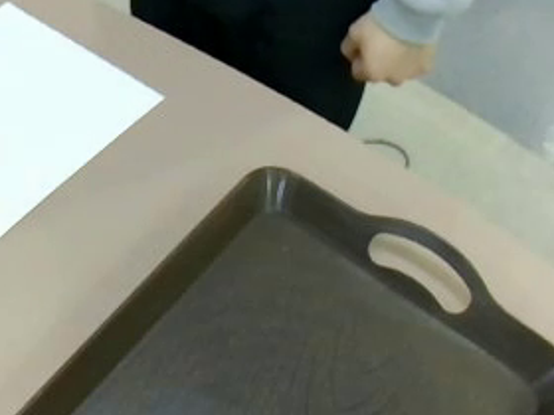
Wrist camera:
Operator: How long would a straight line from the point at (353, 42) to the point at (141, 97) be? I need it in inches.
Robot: 11.3 inches
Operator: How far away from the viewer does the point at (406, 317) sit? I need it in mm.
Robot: 507 millimeters
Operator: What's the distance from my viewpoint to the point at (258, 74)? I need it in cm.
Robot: 88.2 centimeters
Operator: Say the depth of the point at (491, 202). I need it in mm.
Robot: 1775 millimeters
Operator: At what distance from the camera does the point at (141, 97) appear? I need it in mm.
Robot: 607 millimeters
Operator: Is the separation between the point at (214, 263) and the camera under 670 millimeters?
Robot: yep
